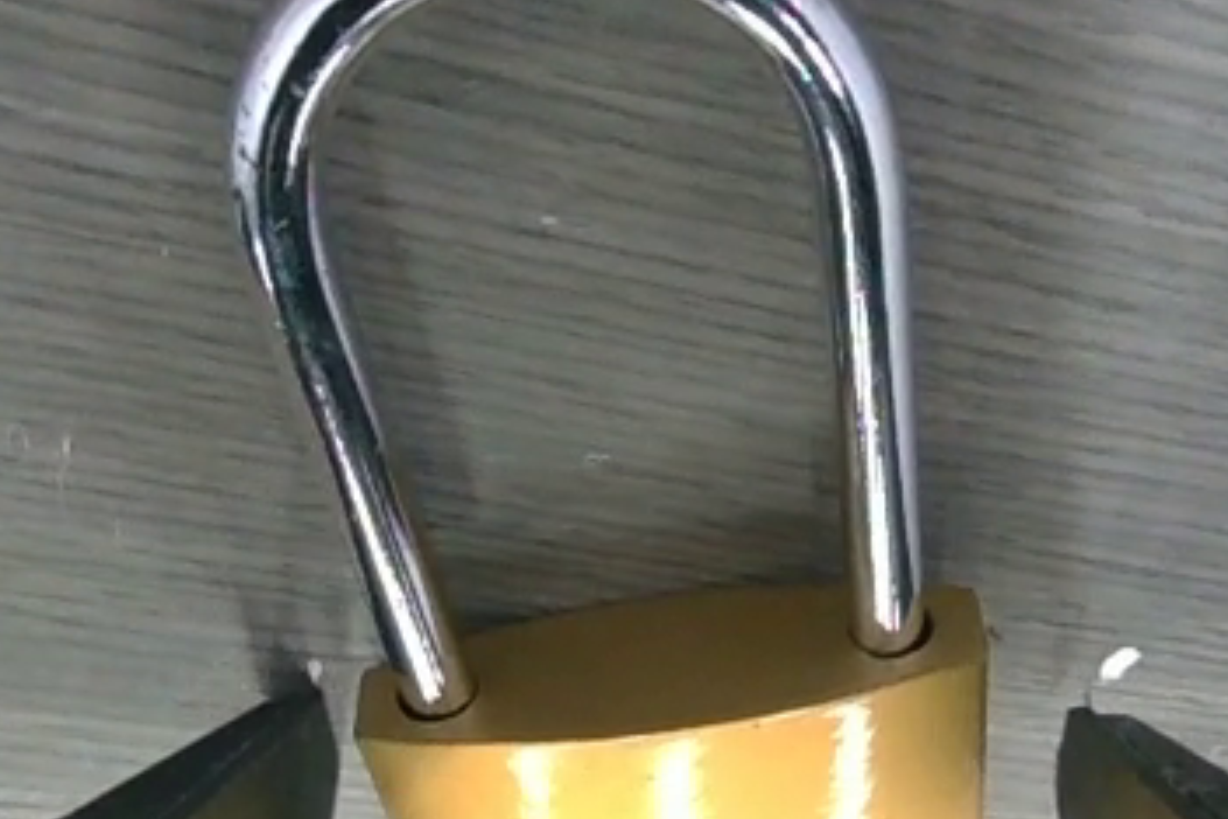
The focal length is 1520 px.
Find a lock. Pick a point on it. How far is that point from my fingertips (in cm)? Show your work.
Where the fingertips would meet: pixel (685, 740), depth ≈ 14.9 cm
Lock: pixel (680, 768), depth ≈ 12.8 cm
Ahead = object depth − fingertip depth = 12.8 − 14.9 = -2.1 cm
Right of the fingertips ≈ 0.0 cm
Down from the fingertips ≈ 0.0 cm
Distance = √(ahead² + right² + down²) = √((-2.1)² + 0.0² + 0.0²) = 2.1 cm
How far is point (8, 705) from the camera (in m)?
0.143
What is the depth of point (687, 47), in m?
0.105
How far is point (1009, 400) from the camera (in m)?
0.130
